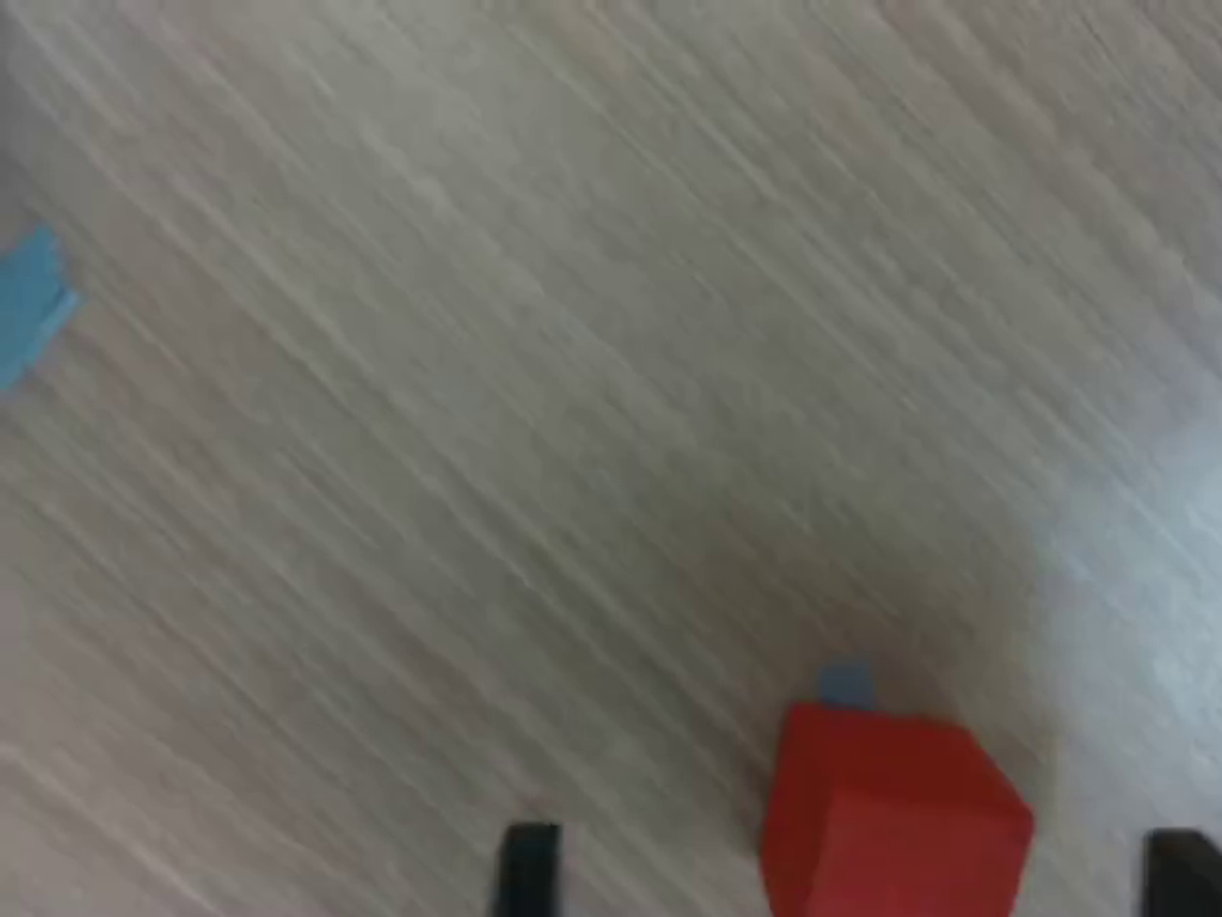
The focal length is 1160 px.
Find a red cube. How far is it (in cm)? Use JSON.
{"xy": [892, 820], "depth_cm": 13.9}
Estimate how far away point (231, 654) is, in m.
0.16
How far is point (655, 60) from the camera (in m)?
0.15
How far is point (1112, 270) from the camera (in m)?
0.15
